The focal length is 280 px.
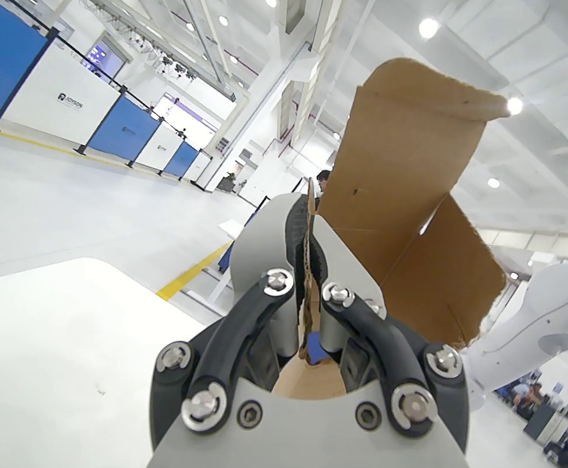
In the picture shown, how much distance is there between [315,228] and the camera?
11.9 cm

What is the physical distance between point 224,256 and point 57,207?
1.542 metres

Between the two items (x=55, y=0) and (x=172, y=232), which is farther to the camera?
(x=55, y=0)

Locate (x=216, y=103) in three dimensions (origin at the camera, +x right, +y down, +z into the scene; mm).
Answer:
(-1604, -3068, 6517)

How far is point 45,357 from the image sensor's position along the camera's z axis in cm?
36.8

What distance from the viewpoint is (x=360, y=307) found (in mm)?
82

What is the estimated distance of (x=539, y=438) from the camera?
4361 millimetres

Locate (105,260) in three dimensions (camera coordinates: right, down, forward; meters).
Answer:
(-1.276, 0.187, 2.070)

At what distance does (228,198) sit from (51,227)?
491.7 cm

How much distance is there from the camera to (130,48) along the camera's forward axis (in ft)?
18.414

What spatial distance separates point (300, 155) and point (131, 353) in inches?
269.80

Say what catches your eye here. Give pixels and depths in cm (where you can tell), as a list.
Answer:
- carton (405, 181)
- table (32, 344): 37.0 cm

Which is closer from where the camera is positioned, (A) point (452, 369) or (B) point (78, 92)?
(A) point (452, 369)

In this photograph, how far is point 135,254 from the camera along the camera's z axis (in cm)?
240.3

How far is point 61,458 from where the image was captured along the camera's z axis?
0.278 m

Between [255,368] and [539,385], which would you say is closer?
[255,368]

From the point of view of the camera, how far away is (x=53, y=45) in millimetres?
2815

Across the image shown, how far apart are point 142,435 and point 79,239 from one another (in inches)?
86.31
